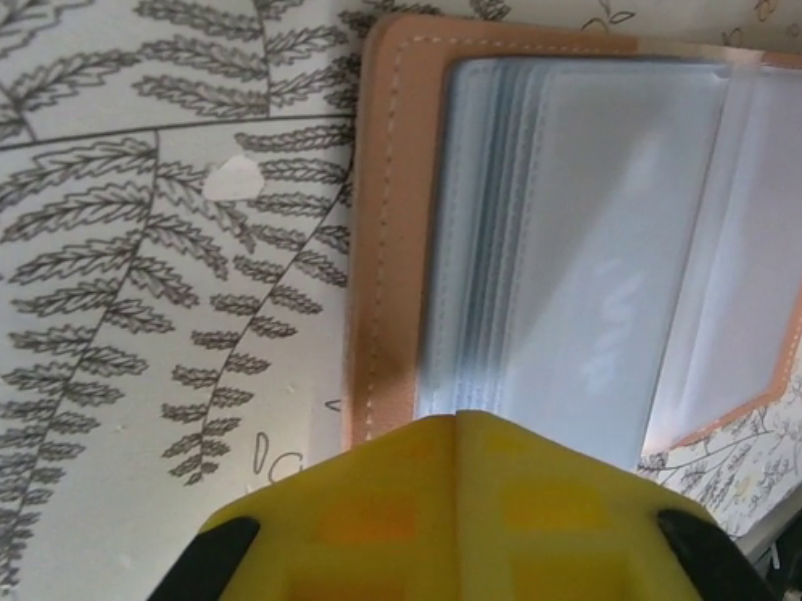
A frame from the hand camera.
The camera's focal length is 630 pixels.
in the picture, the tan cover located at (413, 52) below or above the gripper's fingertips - above
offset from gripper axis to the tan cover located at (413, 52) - 1 centimeter left, 6 centimeters up
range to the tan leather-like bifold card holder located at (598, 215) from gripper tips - 4 centimeters
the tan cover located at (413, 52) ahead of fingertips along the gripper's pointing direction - 1 centimeter
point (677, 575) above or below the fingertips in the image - below
